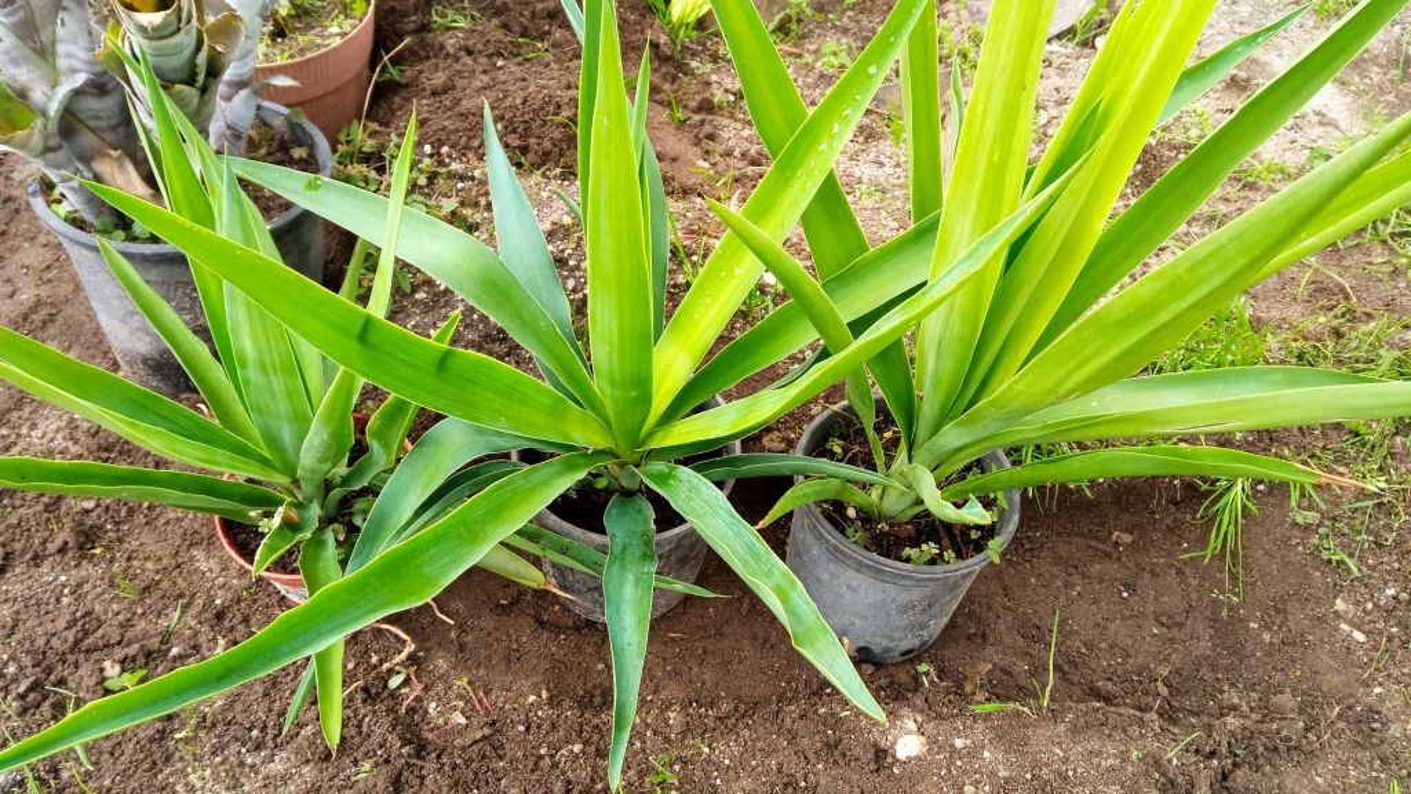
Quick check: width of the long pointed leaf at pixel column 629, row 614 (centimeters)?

I'd estimate 3 cm.

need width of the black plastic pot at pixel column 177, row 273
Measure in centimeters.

I'd say 23 cm.

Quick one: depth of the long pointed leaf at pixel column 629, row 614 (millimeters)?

715 mm, roughly.

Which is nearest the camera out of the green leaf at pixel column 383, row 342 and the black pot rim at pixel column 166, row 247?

the green leaf

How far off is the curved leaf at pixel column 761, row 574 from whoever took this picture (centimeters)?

Close to 68 cm.

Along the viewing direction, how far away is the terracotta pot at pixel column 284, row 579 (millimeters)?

855 mm from the camera.

